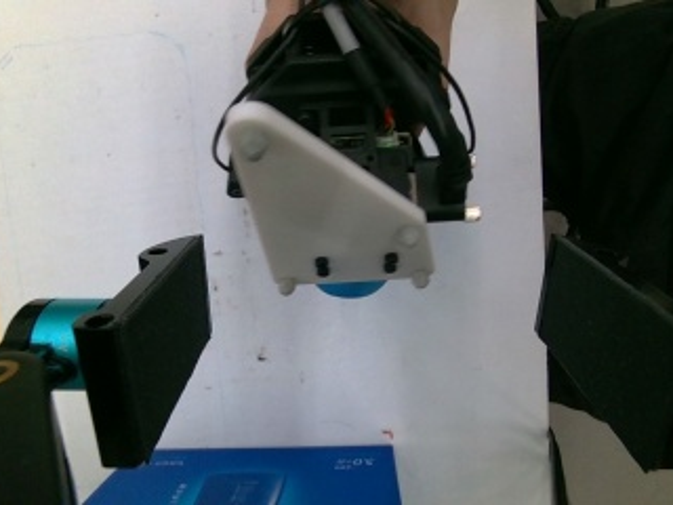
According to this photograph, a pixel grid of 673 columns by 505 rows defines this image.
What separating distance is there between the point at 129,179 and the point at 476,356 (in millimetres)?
353

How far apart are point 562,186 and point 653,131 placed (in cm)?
9.6

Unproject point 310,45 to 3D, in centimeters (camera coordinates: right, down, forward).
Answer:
(-0.9, -7.0, 15.4)

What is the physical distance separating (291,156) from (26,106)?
1.368 ft

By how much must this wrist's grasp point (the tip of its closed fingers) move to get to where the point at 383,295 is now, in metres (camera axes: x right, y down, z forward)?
(0.033, 0.031, 0.299)

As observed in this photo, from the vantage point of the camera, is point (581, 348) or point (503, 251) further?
point (503, 251)

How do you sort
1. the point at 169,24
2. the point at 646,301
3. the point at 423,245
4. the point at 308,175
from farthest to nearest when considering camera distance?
the point at 169,24, the point at 423,245, the point at 308,175, the point at 646,301

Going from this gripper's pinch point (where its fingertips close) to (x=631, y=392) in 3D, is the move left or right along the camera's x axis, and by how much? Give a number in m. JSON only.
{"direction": "right", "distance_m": 0.041}

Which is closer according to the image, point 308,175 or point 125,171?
point 308,175

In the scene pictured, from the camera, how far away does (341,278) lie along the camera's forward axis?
0.15 metres

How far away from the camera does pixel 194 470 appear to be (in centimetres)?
39.5

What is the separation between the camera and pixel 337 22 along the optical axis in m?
0.14

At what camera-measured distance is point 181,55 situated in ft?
1.31

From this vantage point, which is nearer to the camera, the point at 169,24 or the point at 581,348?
the point at 581,348

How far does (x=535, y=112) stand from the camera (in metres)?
0.39

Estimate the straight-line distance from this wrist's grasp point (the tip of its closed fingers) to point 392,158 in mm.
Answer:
52

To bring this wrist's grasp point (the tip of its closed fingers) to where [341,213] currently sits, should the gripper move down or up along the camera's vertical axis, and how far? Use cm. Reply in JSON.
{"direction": "up", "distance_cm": 1.8}

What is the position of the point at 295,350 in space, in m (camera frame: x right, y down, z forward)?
(-0.038, 0.090, 0.419)

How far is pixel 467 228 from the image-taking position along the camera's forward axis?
1.327ft

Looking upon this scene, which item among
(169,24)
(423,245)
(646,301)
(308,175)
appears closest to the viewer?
(646,301)

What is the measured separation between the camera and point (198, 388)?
426 millimetres

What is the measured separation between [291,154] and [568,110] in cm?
42.0

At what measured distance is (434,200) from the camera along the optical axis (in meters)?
0.15

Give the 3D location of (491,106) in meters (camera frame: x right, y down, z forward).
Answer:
(0.134, -0.126, 0.394)

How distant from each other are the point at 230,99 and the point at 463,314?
282mm

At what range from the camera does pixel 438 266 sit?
0.41 meters

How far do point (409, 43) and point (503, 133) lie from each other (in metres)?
0.28
